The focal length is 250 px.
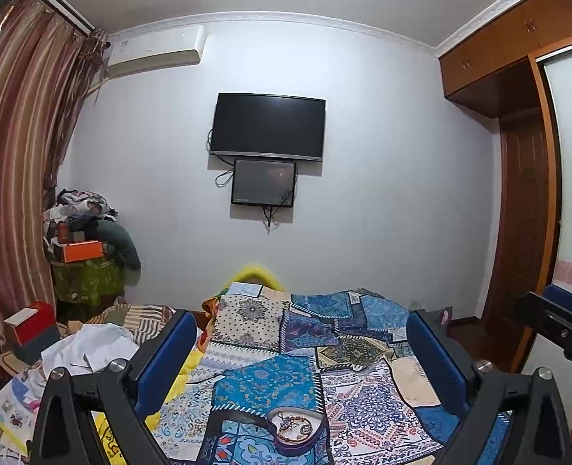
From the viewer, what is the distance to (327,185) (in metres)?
1.669

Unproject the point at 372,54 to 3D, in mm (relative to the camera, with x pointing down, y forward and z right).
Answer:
(-1448, 1579, 667)

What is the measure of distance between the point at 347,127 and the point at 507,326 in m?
2.092

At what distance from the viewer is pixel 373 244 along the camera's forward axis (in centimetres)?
173.0

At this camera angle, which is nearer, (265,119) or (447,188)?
(265,119)

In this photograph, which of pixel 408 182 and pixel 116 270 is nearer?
pixel 116 270

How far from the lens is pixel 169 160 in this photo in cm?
159.4

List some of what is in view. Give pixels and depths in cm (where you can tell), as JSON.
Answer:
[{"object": "red box", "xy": [34, 325]}, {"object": "TV", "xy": [268, 127], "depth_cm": 153.9}, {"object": "purple heart-shaped jewelry box", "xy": [296, 429], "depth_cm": 33.2}, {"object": "wooden wardrobe", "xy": [522, 222]}, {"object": "patterned blue bedspread", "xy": [367, 403], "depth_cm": 36.7}]

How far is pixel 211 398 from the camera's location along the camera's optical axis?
0.408 metres

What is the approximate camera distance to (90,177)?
60.96 inches

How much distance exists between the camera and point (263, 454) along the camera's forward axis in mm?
286

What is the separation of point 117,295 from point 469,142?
10.316 feet

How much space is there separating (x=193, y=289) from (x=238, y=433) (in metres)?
1.485

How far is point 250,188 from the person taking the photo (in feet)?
5.152

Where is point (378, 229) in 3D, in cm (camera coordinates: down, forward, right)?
(-2.8, 172.0, 65.9)

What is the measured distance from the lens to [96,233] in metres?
1.269

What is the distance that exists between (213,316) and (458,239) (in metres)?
1.962
